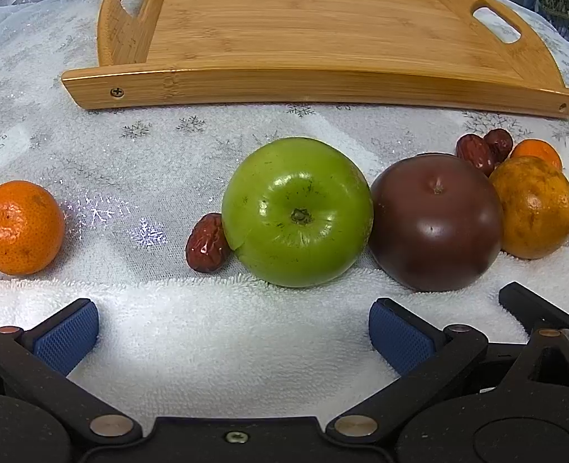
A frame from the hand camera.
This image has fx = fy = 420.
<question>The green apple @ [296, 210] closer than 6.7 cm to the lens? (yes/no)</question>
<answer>no</answer>
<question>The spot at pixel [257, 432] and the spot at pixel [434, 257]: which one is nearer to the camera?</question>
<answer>spot at pixel [257, 432]</answer>
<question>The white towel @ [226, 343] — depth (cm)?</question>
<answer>14.8</answer>
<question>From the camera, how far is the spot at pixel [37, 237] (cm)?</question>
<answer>14.7</answer>
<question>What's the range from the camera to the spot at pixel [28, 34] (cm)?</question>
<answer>29.6</answer>
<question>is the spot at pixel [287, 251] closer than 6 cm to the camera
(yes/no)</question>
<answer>no</answer>
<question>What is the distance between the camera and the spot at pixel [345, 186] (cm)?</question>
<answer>14.4</answer>
